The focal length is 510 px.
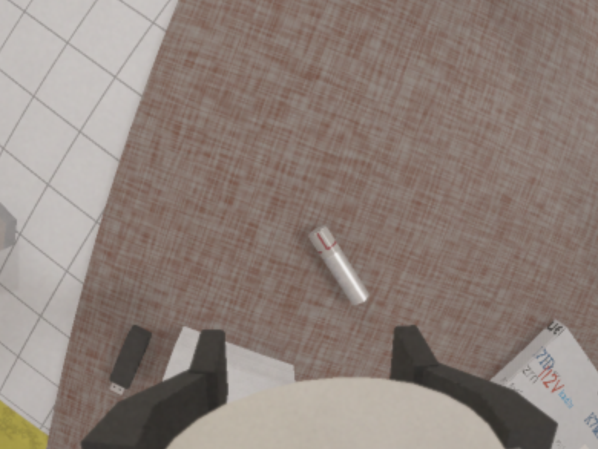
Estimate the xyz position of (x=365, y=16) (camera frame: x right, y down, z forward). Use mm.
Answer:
(35, -106, 243)

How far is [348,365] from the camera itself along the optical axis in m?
0.276

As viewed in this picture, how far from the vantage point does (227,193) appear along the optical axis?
10.07 inches

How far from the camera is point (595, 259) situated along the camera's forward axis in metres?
0.274

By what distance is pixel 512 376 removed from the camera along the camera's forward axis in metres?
0.271

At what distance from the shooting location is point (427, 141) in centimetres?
25.6

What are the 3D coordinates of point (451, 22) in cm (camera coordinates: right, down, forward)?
(8.1, -10.5, 24.5)

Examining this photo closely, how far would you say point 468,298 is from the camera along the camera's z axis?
0.896 feet

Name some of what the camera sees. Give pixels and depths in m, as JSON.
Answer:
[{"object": "plug", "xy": [129, 359], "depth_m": 0.261}, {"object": "battery", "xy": [339, 264], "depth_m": 0.254}]

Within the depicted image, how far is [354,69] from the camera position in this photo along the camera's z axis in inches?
9.75

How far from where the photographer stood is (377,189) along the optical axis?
0.259 metres
